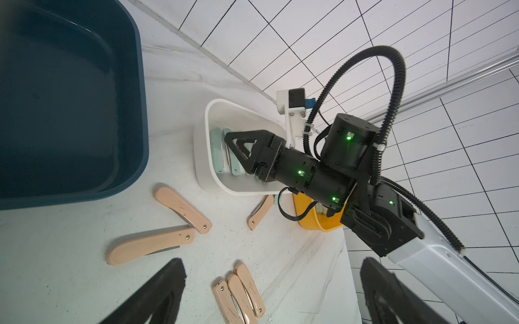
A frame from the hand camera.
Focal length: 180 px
Side offset from my fingertips to the white rectangular plastic storage box at column 226, row 115?
a. 83mm left b. 83mm right
a.
In the direction the fingers point, how far is the white rectangular plastic storage box at column 226, row 115 ahead of the jaws?
a. 630mm b. 66mm c. 297mm d. 140mm
c.
In the gripper's frame of reference, is the white rectangular plastic storage box at column 226, row 115 up or down from the jaws' axis, and how much?
4mm up
